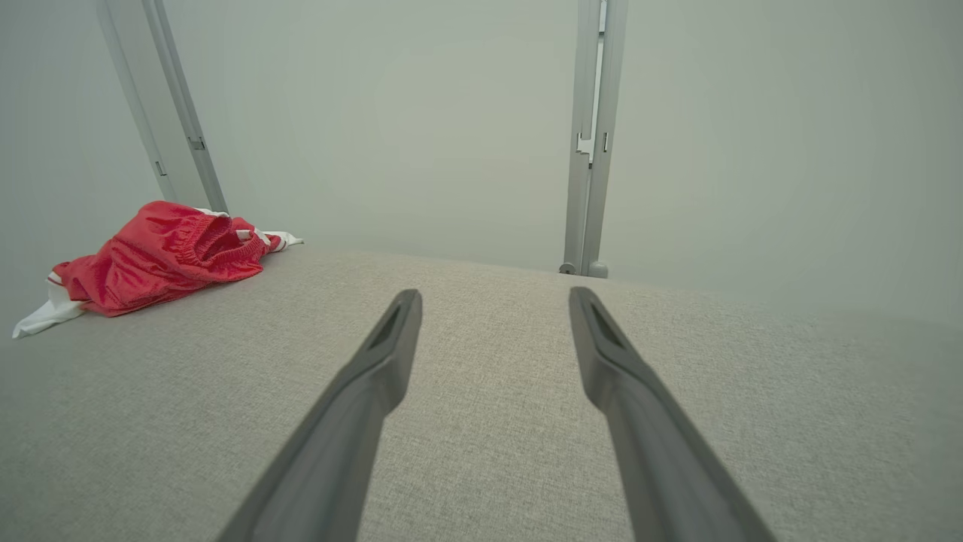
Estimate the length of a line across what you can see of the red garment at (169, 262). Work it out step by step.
Physical span ≈ 12.7 cm
Opposite edges: (151, 202), (180, 297)
Apparent span = √((180 − 151)² + (297 − 202)²) = 99 px
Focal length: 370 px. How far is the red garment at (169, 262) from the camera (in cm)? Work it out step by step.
Depth = focal length × physical span / apparent span = 370 × 12.7 / 99 = 47.5 cm
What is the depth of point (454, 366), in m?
0.310
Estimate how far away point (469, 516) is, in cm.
20.6
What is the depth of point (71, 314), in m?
0.431
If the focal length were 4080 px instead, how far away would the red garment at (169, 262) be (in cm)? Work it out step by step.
Depth = focal length × physical span / apparent span = 4080 × 12.7 / 99 = 523.4 cm
